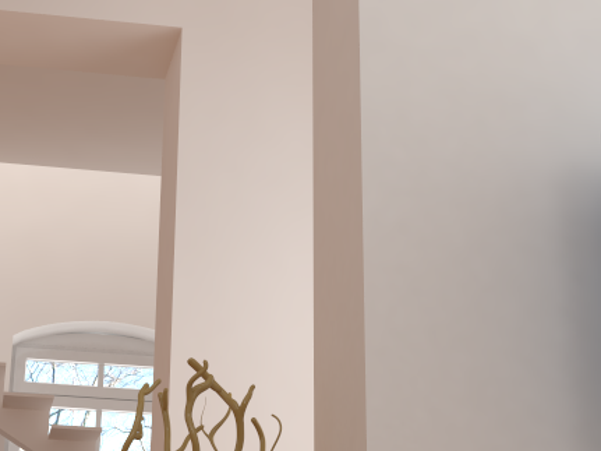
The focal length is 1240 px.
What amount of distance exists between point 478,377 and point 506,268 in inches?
8.3

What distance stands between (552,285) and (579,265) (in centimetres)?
7

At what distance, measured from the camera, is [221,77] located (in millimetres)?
5013

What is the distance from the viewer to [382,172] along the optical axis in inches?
90.4

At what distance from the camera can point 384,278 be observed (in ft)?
7.31

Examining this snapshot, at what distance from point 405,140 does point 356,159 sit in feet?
0.31

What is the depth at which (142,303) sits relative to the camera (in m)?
8.71

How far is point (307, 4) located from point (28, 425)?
144 inches

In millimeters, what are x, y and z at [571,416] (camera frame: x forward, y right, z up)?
(2233, 465, -332)

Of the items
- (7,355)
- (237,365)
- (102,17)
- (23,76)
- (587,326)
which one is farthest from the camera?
(7,355)

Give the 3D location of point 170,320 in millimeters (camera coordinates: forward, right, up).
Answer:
(4672, -491, -360)

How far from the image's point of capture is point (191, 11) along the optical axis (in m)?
5.08

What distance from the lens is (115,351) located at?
8.91 m

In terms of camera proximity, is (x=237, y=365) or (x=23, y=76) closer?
(x=237, y=365)

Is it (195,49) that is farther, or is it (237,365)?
(195,49)

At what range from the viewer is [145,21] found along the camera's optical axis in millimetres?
5009

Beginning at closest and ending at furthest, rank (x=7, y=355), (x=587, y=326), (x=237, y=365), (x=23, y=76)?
(x=587, y=326) → (x=237, y=365) → (x=23, y=76) → (x=7, y=355)

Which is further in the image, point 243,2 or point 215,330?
point 243,2

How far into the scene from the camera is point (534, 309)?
228 centimetres

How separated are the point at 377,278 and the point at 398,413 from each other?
24 cm

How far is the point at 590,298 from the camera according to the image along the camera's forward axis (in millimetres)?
2316

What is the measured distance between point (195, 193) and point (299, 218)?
0.42 meters

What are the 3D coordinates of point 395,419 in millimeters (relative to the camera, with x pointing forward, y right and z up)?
(2153, 159, -331)
